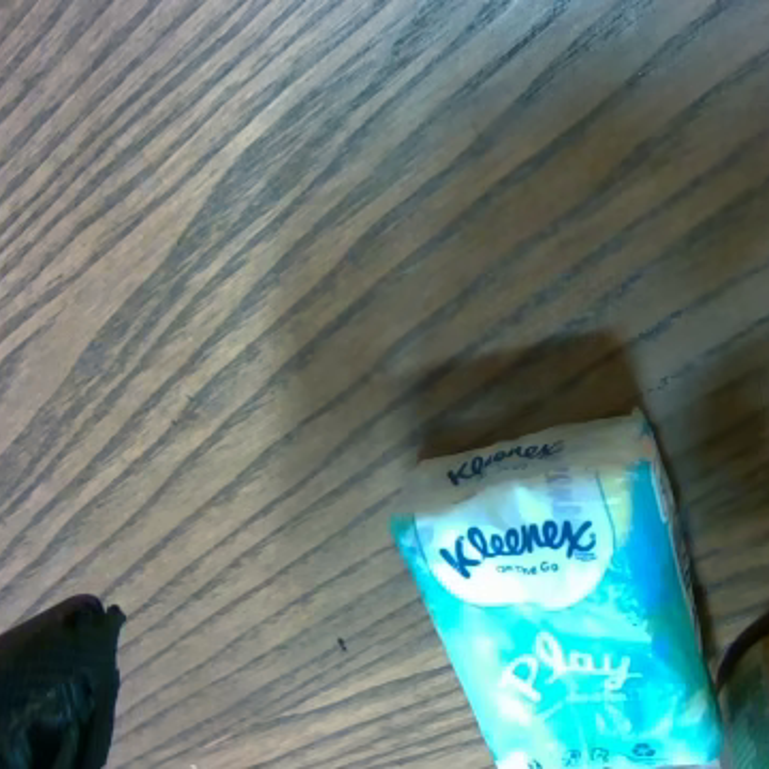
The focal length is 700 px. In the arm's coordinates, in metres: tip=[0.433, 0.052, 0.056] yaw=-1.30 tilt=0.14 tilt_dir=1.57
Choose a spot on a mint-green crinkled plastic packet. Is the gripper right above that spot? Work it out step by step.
Mint-green crinkled plastic packet: pixel (535, 524)
Spot straight below the gripper: (505, 494)
Error right in the image ≈ 0.006 m
Error up in the image ≈ -0.005 m
Image right, in the arm's axes = (cos(yaw), sin(yaw)) = (cos(-1.30), sin(-1.30)) = (0.267, -0.964)
Image up, in the arm's axes = (-sin(yaw), cos(yaw)) = (0.964, 0.267)
Move = error right × image right + error up × image up = 0.006 × (0.267, -0.964) + (-0.005) × (0.964, 0.267) = (-0.003, -0.007) m
New position = tip + move = (0.433, 0.052) + (-0.003, -0.007) = (0.430, 0.045) m
Length of the move = √((-0.003)² + (-0.007)²) = 0.008 m
Lined up (within 0.02 m)? 0.008 < 0.02, so yes
